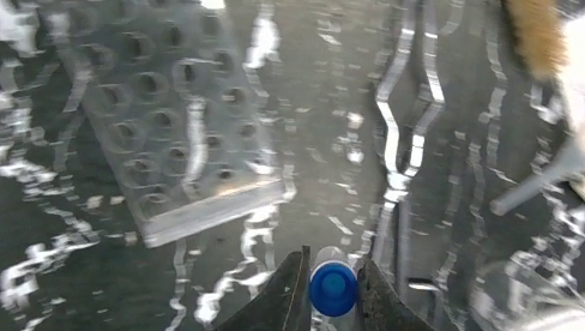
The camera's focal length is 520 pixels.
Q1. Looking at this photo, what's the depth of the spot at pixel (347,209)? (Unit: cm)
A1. Approximately 32.2 cm.

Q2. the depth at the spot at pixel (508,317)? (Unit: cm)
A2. Its depth is about 35.9 cm.

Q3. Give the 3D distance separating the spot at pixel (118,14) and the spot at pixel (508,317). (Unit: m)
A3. Somewhere around 0.319 m.

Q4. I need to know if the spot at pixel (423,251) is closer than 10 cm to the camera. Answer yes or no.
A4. no

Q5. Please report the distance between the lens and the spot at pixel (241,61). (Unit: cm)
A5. Somewhere near 29.2 cm.

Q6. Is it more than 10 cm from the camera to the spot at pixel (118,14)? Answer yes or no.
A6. yes

